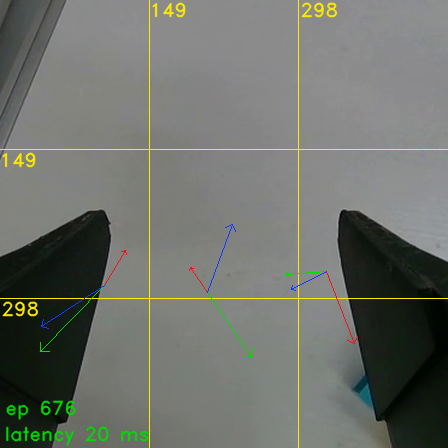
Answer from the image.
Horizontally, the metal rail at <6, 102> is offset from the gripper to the left.
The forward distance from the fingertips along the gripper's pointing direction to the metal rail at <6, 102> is 22.8cm.
